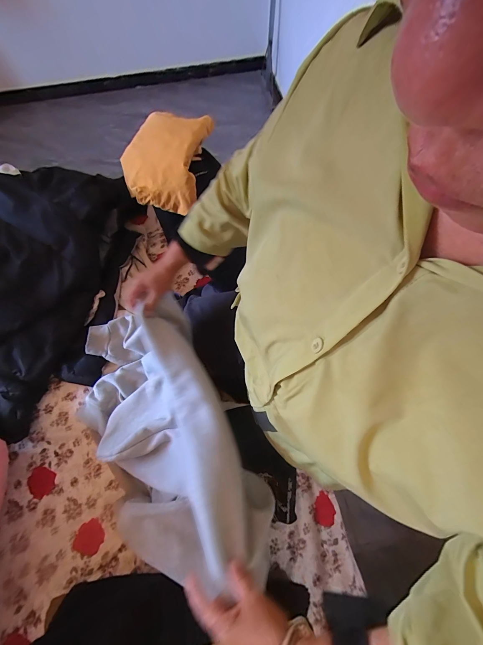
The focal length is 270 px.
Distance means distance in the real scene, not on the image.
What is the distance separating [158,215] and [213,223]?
51.8 cm

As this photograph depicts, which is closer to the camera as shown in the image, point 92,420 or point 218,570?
point 218,570

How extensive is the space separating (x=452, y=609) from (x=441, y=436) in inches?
8.60

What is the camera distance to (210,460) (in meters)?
0.453

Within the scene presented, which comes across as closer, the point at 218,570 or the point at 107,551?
the point at 218,570

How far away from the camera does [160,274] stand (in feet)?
1.678

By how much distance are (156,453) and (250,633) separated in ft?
1.179

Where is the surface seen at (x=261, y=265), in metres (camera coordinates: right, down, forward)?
(0.021, -0.060, 0.282)

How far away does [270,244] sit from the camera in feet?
0.861

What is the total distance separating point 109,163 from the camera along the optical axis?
213.6cm

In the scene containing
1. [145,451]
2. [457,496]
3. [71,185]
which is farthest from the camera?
[71,185]

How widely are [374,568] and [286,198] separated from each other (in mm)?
1439

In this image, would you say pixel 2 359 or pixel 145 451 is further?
pixel 2 359

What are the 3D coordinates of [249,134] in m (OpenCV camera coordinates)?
(0.068, -1.566, 2.231)

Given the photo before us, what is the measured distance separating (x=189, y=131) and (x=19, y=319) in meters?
0.748

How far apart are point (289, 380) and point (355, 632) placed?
0.277 metres

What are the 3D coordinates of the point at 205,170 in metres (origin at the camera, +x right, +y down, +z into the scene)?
(-0.115, -0.488, 0.863)

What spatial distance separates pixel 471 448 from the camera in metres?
0.143

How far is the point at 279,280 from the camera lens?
25.1 cm

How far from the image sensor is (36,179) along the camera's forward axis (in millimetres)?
869

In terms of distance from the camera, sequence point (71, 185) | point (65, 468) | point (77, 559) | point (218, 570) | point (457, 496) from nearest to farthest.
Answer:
point (457, 496) < point (218, 570) < point (77, 559) < point (65, 468) < point (71, 185)

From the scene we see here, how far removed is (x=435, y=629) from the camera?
0.767 feet

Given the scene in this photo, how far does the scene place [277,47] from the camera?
5.919 feet
